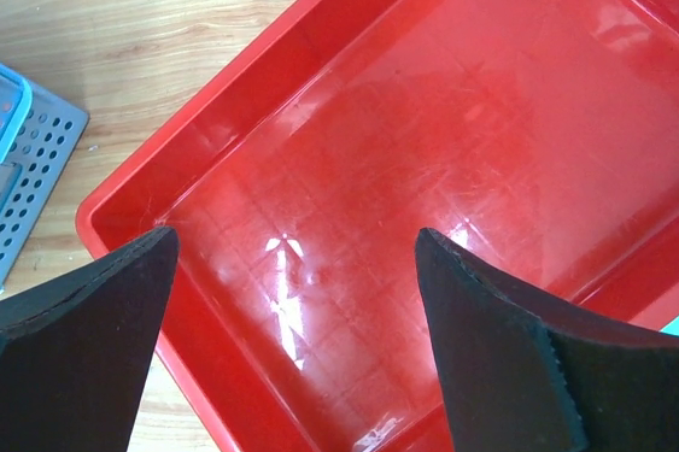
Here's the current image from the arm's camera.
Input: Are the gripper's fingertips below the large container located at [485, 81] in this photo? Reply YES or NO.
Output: YES
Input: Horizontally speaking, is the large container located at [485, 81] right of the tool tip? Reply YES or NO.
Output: YES
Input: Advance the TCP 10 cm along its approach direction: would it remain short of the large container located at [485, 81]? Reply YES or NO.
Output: YES
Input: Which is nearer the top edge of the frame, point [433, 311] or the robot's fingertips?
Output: the robot's fingertips
